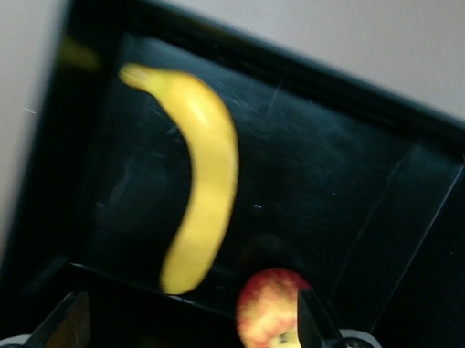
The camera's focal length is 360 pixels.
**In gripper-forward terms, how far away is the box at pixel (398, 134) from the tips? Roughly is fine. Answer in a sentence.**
The forward offset of the box at pixel (398, 134) from the gripper's fingertips along the gripper's pointing direction is 14 centimetres.

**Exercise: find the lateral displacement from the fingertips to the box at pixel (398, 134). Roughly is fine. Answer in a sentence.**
The TCP must translate sideways to align with the box at pixel (398, 134), by 16 centimetres to the right.

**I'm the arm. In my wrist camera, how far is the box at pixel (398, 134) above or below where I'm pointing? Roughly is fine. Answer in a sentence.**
In the end effector frame, the vertical misalignment between the approach axis and the box at pixel (398, 134) is 8 centimetres up.

